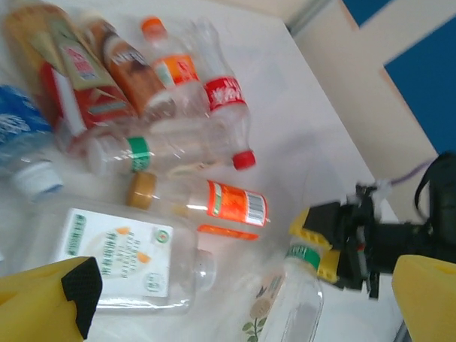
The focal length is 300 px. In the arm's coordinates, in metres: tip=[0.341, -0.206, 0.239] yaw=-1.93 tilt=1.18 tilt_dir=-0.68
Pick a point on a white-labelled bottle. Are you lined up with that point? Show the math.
White-labelled bottle: at (124, 263)
Spot straight below the gripper: (82, 331)
Offset right in the image ≈ 0.008 m
Offset up in the image ≈ 0.045 m
Image right, in the arm's axes = (cos(yaw), sin(yaw)) = (cos(-1.93), sin(-1.93)) = (-0.352, -0.936)
Image up, in the arm's axes = (-sin(yaw), cos(yaw)) = (0.936, -0.352)
Move = offset right × image right + offset up × image up = 0.008 × (-0.352, -0.936) + 0.045 × (0.936, -0.352) = (0.039, -0.023) m
Target = tip + move = (0.341, -0.206) + (0.039, -0.023) = (0.380, -0.229) m
Distance to move = √(0.039² + (-0.023)²) = 0.045 m
Lined up (within 0.02 m)? 0.045 ≥ 0.02, so no
